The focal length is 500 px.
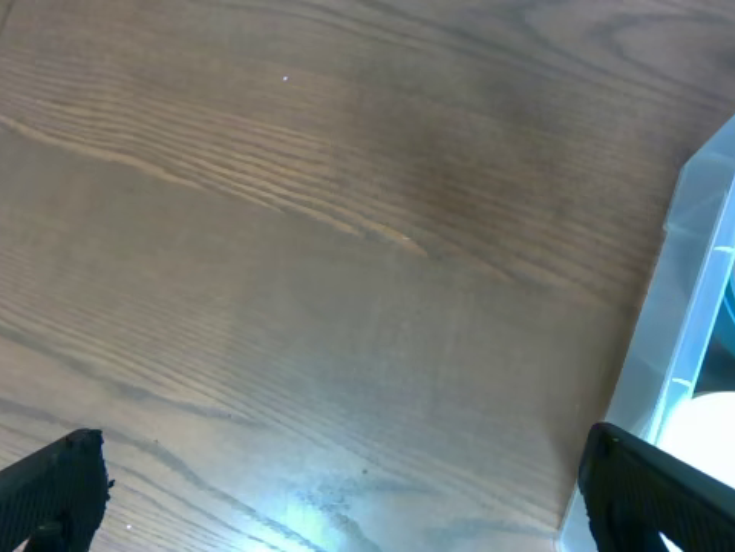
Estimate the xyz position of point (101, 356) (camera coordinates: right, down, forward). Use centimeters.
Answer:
(-24.3, 7.3, 43.5)

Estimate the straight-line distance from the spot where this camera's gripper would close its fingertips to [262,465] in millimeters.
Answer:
349

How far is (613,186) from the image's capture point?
44.3 centimetres

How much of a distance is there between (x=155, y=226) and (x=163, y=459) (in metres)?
0.21

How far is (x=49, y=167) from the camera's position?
476 mm

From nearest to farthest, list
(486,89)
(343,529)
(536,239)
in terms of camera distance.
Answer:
(343,529) → (536,239) → (486,89)

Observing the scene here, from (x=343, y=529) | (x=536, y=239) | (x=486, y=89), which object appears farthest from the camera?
(x=486, y=89)

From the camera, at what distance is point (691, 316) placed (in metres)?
0.28

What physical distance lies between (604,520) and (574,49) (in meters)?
0.48

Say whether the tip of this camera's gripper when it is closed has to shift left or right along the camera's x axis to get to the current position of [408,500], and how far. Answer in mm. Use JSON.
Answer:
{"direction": "right", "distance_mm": 40}

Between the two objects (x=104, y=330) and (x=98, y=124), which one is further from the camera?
(x=98, y=124)

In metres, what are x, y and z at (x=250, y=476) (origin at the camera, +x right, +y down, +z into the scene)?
(-0.099, 0.168, 0.410)

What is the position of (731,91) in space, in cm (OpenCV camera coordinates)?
(31.7, -16.2, 45.5)

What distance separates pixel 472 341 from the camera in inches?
16.65

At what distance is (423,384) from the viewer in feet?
1.37

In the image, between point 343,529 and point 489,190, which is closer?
point 343,529

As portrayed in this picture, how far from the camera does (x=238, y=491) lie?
408 mm

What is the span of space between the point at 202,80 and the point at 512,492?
1.537ft

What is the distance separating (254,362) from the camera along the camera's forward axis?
42.8cm

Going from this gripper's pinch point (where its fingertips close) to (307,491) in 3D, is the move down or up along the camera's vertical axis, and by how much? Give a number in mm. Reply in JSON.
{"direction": "down", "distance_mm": 143}

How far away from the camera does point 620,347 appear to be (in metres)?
0.42

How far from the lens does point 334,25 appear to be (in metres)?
0.49

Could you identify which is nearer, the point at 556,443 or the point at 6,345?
the point at 556,443

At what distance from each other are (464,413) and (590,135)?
0.27 m

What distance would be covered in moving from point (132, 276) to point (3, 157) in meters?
0.20

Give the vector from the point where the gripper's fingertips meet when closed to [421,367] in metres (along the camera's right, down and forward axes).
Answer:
(0.052, 0.042, 0.326)

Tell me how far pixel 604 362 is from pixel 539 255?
0.10m
